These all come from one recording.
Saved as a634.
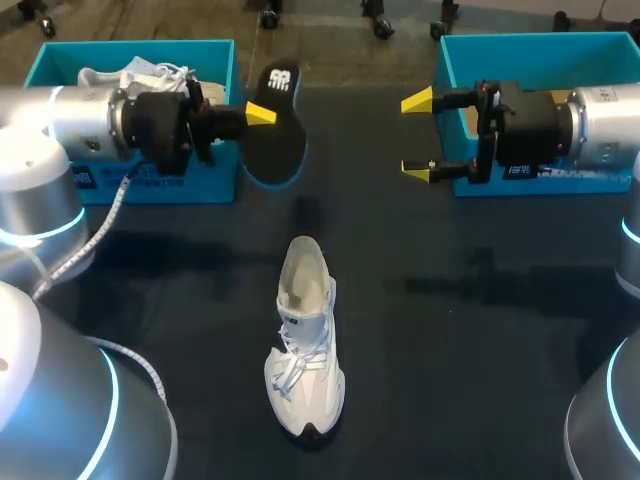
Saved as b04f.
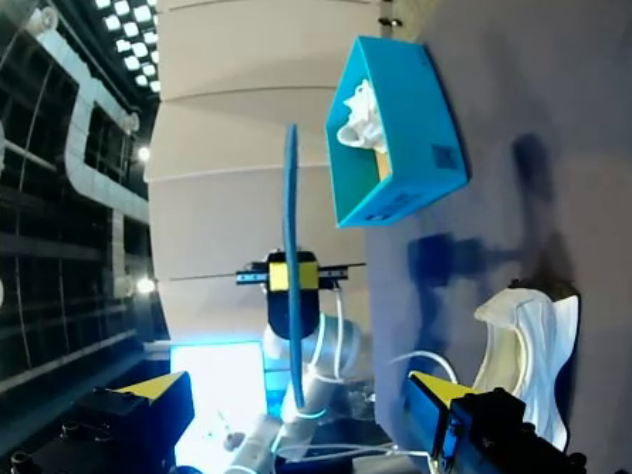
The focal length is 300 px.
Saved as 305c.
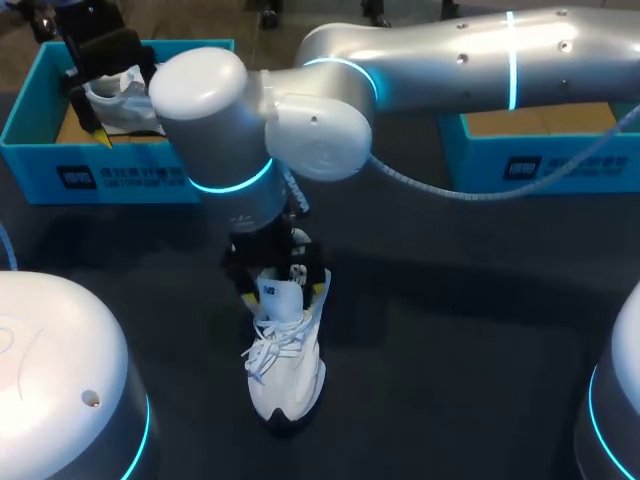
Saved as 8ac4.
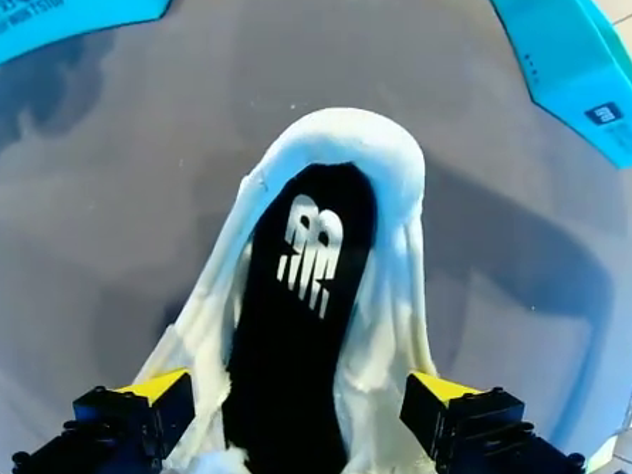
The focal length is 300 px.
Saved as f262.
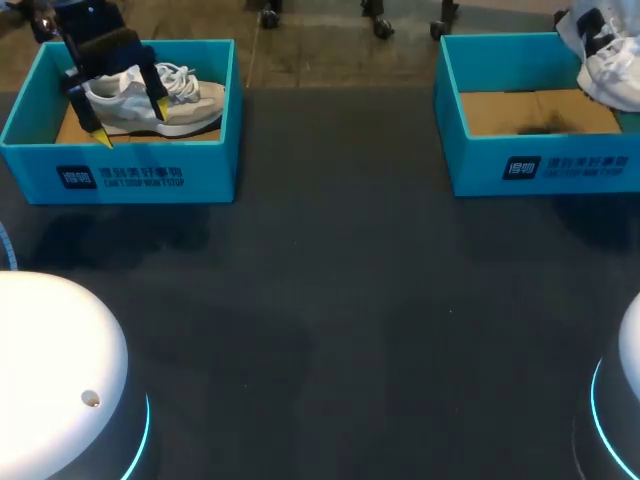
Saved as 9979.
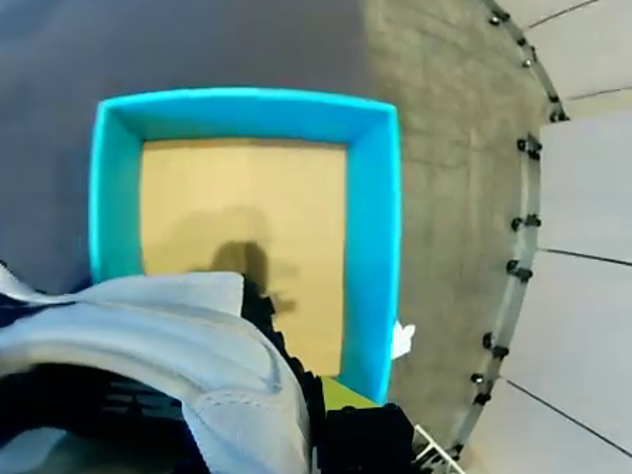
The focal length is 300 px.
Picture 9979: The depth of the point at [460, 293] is 4.8ft.
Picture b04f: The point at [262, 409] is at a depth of 5.4ft.
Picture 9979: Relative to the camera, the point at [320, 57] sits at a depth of 1.3ft.
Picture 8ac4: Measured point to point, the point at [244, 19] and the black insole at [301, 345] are 0.8ft apart.
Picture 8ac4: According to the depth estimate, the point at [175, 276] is 0.6ft from the camera.
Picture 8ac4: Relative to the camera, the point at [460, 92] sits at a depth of 0.8ft.
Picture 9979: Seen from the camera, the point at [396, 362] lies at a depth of 4.5ft.
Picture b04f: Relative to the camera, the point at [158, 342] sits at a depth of 16.3ft.
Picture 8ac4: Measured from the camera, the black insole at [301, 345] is 0.5ft away.
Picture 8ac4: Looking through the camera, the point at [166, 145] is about 0.6ft away.
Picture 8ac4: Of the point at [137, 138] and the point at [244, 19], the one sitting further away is the point at [244, 19].
